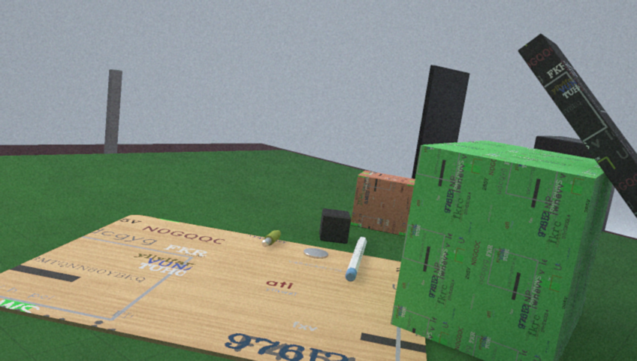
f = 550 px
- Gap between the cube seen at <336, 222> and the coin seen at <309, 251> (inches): 1.4
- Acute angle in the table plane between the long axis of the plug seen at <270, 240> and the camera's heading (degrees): 12
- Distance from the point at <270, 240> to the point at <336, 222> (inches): 2.8
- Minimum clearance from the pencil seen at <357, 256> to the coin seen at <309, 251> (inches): 0.8
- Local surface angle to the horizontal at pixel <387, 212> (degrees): 90
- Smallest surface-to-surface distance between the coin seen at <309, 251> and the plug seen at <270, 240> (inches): 1.0
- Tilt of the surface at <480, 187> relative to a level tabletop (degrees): 90
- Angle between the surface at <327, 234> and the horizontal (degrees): 90
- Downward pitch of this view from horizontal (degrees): 10
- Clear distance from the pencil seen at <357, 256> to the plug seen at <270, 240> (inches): 2.6
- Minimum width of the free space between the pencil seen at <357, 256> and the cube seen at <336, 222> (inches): 0.4
